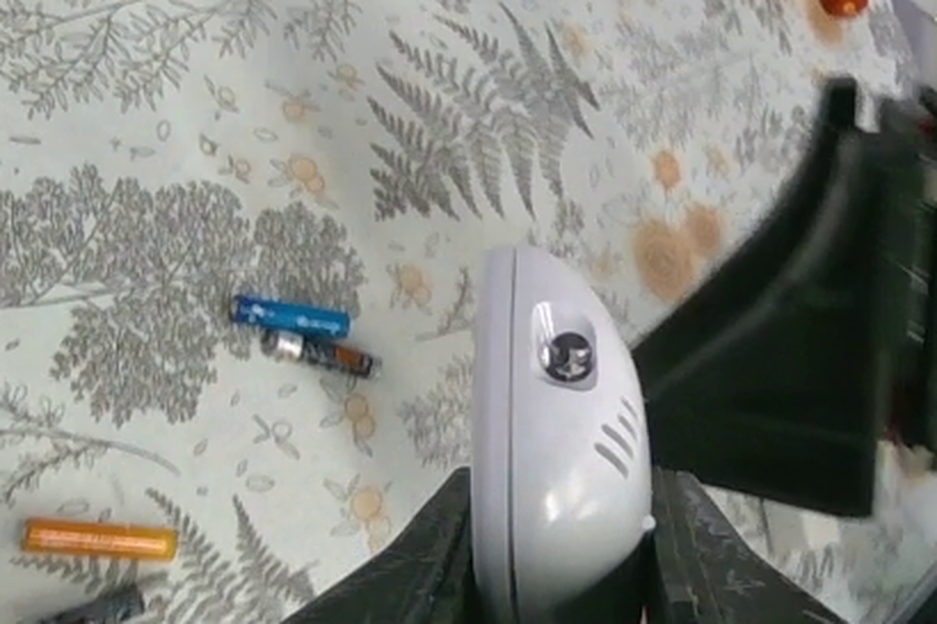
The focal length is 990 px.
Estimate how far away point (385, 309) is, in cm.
39.1
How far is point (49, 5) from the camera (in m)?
0.33
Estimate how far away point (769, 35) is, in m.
0.63
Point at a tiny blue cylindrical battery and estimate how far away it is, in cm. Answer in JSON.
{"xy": [273, 314], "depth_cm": 34.9}
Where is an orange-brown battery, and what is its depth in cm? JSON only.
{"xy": [76, 540], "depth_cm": 29.2}
